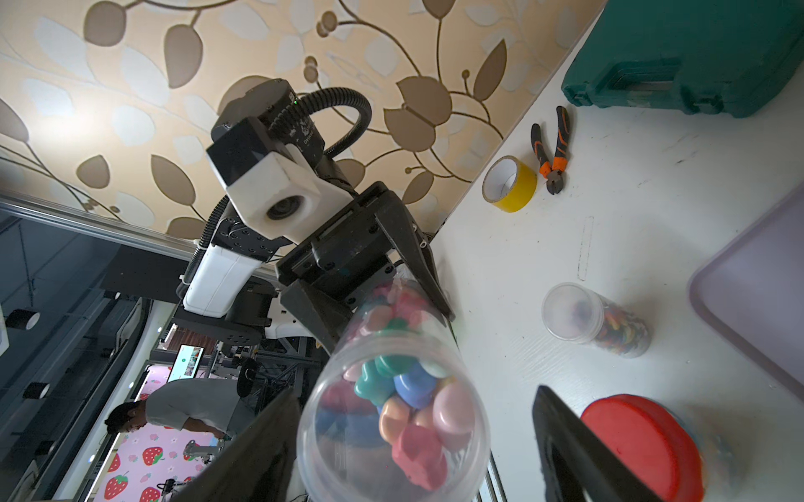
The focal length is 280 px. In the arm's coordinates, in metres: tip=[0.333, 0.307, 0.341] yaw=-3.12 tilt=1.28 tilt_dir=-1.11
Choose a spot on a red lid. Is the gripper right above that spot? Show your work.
Red lid: pixel (632, 424)
Where the gripper would land: (654, 428)
Gap right in the image ≈ -0.012 m
Gap up in the image ≈ 0.003 m
Image right, in the arm's axes = (cos(yaw), sin(yaw)) = (cos(-3.12), sin(-3.12)) = (-1.000, -0.022)
Image up, in the arm's axes = (-sin(yaw), cos(yaw)) = (0.022, -1.000)
Move = gap right × image right + gap up × image up = -0.012 × (-1.000, -0.022) + 0.003 × (0.022, -1.000) = (0.012, -0.003) m
Goal = tip + move = (0.333, 0.307) + (0.012, -0.003) = (0.345, 0.304) m
Length of the move = √(0.012² + (-0.003)²) = 0.012 m
Lined up (within 0.02 m)? 0.012 < 0.02, so yes
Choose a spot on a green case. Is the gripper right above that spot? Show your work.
Green case: pixel (702, 56)
Where the gripper would land: (654, 428)
Gap right in the image ≈ 0.149 m
Gap up in the image ≈ 0.317 m
Image right, in the arm's axes = (cos(yaw), sin(yaw)) = (cos(-3.12), sin(-3.12)) = (-1.000, -0.022)
Image up, in the arm's axes = (-sin(yaw), cos(yaw)) = (0.022, -1.000)
Move = gap right × image right + gap up × image up = 0.149 × (-1.000, -0.022) + 0.317 × (0.022, -1.000) = (-0.142, -0.320) m
Goal = tip + move = (0.333, 0.307) + (-0.142, -0.320) = (0.191, -0.013) m
Length of the move = √((-0.142)² + (-0.320)²) = 0.350 m
Lined up (within 0.02 m)? 0.350 ≥ 0.02, so no
